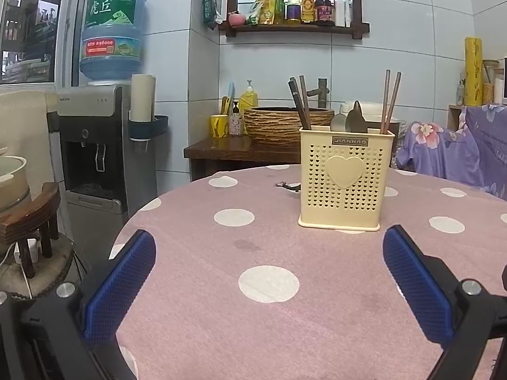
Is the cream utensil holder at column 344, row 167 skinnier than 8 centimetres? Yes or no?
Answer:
no
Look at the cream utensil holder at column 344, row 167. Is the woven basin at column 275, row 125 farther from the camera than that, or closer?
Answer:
farther
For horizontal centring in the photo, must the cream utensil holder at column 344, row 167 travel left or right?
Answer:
left
